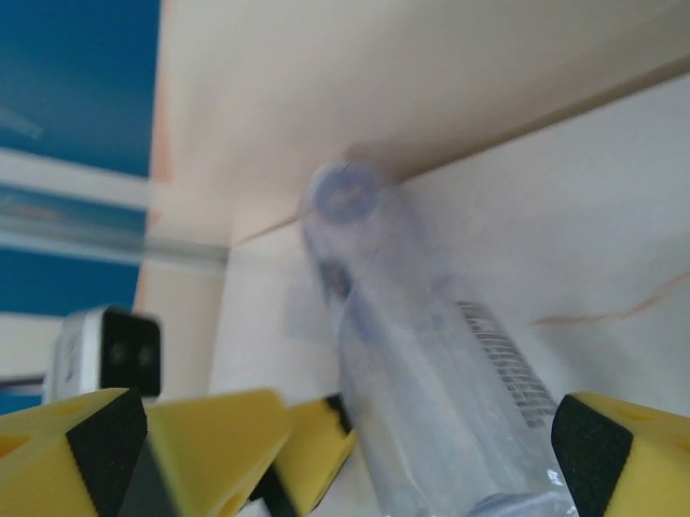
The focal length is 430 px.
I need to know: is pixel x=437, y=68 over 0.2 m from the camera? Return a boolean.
False

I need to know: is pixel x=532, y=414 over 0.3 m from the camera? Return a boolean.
False

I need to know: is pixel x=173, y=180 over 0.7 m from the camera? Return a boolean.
False

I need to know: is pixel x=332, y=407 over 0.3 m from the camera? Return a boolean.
False

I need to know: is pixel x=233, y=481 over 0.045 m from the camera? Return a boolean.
True

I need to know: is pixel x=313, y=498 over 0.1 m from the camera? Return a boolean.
True

